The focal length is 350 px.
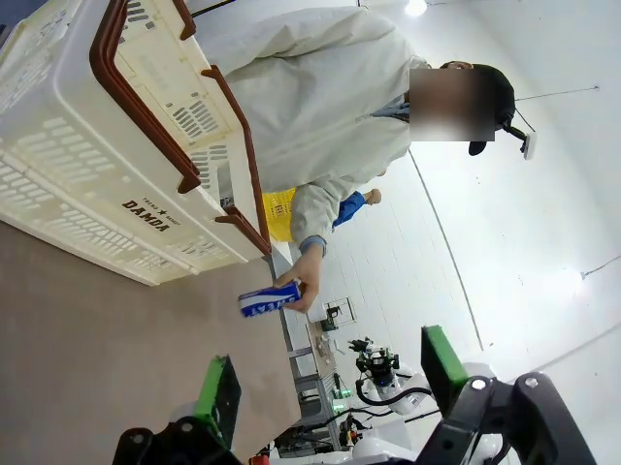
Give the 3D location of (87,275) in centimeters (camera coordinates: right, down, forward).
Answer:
(-27.4, 2.9, 35.7)

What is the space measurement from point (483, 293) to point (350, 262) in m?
1.620

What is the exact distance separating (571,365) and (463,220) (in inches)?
90.75

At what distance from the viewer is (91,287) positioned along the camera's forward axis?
36.0cm

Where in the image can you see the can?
(269, 298)

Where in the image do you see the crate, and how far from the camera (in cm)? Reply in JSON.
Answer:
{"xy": [88, 183], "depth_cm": 24.7}

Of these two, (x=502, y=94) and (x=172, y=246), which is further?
(x=502, y=94)

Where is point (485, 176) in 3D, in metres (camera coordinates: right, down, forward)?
(2.069, -0.915, 3.911)

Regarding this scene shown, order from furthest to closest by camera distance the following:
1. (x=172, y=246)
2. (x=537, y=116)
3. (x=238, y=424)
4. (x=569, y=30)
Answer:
(x=537, y=116)
(x=569, y=30)
(x=238, y=424)
(x=172, y=246)

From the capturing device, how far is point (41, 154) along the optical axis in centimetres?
19.7

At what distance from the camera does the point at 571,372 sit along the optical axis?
10.895ft

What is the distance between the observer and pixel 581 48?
2802 mm

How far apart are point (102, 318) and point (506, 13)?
18.694ft

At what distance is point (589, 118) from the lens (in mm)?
3216

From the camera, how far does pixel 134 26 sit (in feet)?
1.091

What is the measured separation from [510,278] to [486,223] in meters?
0.717

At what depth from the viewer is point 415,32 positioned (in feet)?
13.762

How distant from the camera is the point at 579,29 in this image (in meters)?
2.669

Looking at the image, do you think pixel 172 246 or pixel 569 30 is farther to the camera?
pixel 569 30
